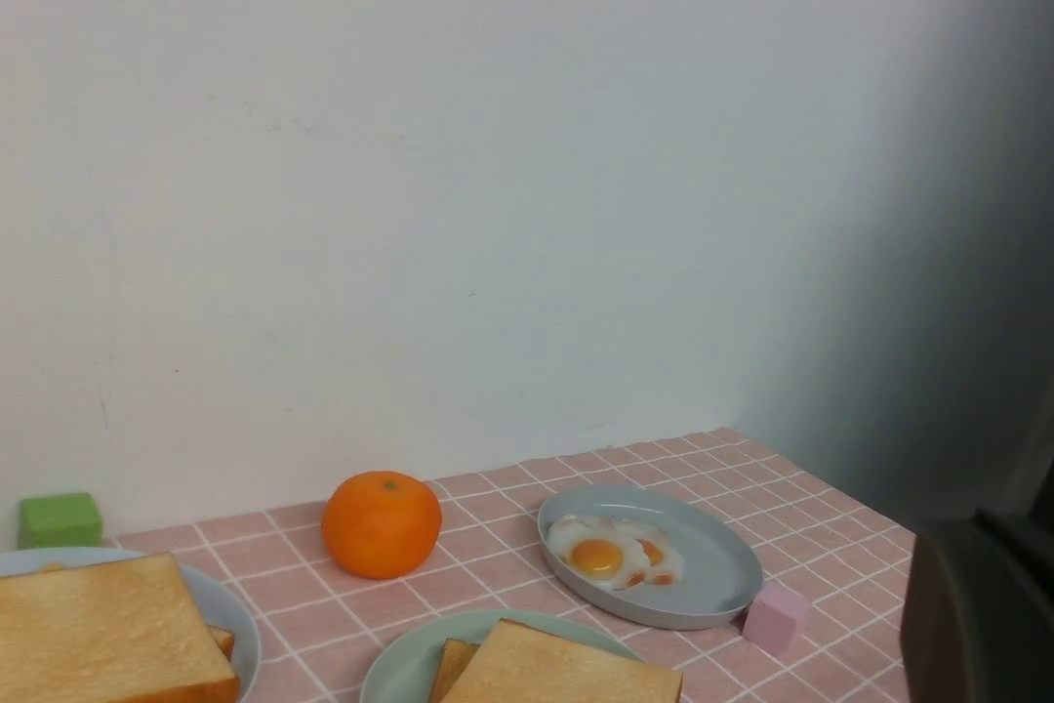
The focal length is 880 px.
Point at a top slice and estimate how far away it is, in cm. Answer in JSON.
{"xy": [105, 638], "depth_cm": 42.1}
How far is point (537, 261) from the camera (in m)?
0.727
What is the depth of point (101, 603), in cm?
44.0
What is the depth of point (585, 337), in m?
0.804
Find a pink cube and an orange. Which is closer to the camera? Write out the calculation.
Pink cube: at (778, 611), depth ~ 64.7 cm
Orange: at (384, 514), depth ~ 57.8 cm
Depths: 57.8 < 64.7
Closer: orange
